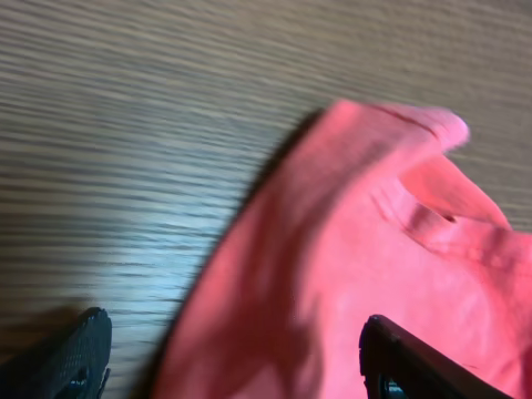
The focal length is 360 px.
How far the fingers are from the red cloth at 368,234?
6.7 centimetres.
